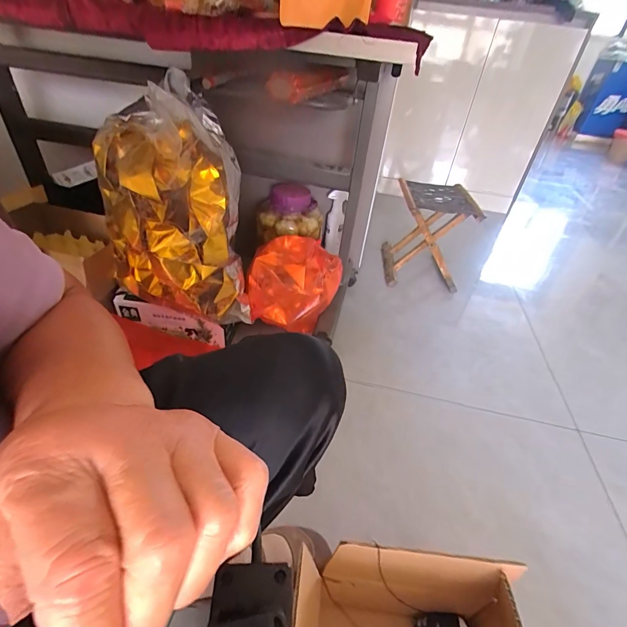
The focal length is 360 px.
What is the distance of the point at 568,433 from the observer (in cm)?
86.9

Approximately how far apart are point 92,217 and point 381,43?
85.3 centimetres

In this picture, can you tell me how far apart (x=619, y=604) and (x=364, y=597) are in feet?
1.609

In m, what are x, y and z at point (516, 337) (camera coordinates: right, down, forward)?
(0.647, 0.076, 1.133)

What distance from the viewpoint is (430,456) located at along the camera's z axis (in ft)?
2.680

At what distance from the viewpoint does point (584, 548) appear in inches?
27.38

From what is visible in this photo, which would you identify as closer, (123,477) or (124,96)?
(123,477)

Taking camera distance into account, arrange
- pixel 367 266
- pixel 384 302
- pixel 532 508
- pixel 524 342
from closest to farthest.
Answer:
1. pixel 532 508
2. pixel 524 342
3. pixel 384 302
4. pixel 367 266

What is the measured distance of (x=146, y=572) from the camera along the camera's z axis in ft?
0.340

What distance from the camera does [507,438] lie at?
0.851m

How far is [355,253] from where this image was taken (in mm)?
1278

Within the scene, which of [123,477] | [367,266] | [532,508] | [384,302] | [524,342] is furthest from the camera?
[367,266]

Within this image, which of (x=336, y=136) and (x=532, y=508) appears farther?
(x=336, y=136)

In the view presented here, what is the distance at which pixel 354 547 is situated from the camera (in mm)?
418

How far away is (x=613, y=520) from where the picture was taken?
72.3 cm

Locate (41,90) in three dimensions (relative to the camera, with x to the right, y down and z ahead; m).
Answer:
(-0.867, -0.711, 1.134)

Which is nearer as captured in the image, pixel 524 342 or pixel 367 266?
pixel 524 342

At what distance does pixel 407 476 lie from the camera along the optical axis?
2.530 feet

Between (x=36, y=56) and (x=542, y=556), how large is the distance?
4.952ft

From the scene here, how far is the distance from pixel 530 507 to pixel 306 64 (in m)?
1.017

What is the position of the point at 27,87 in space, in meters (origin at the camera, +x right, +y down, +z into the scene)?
(-0.905, -0.715, 1.125)

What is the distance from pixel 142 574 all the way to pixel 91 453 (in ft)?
0.133

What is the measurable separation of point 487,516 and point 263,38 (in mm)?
947
